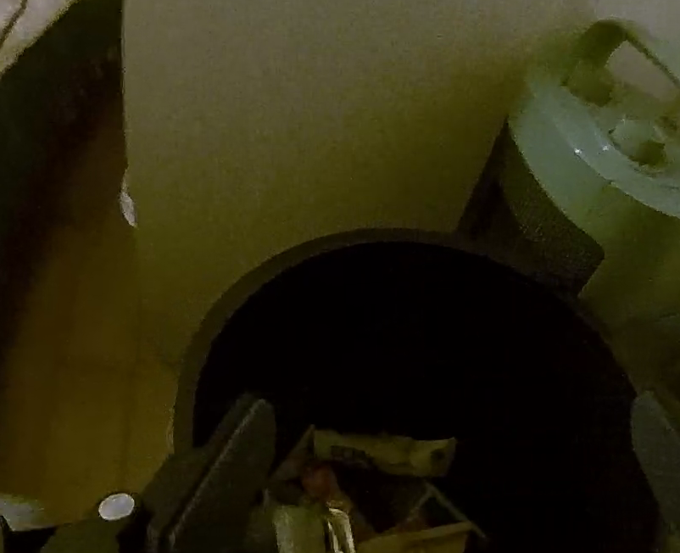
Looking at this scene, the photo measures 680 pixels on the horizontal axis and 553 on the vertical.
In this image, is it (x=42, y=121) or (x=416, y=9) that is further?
(x=42, y=121)

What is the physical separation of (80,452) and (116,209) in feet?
1.540

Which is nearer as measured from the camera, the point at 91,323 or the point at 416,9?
the point at 416,9

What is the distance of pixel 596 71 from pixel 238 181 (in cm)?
35.4

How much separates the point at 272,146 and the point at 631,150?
32.2cm

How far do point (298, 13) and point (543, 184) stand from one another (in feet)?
0.787

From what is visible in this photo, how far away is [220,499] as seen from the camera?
88 millimetres

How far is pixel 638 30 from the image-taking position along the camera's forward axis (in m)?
0.335

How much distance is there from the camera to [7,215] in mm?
651

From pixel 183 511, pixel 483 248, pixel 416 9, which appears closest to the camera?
pixel 183 511

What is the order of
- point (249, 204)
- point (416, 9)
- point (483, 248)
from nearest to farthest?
point (483, 248) < point (416, 9) < point (249, 204)

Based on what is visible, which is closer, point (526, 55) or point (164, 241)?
point (526, 55)

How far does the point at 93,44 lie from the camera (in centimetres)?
87.6

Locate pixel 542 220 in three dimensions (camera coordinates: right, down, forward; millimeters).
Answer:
(147, -41, 360)

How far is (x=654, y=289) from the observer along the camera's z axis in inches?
13.74

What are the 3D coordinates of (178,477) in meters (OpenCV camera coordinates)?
(-0.030, 0.035, 0.086)

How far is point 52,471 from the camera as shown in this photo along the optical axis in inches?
24.04

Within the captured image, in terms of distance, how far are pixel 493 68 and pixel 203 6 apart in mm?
261

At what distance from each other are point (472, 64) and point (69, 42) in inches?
28.71

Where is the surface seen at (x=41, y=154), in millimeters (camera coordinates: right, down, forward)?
(-505, -189, 747)

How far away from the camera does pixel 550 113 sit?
341mm

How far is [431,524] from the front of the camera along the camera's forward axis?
1.459 feet

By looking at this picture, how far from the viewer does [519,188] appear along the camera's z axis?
1.262 feet
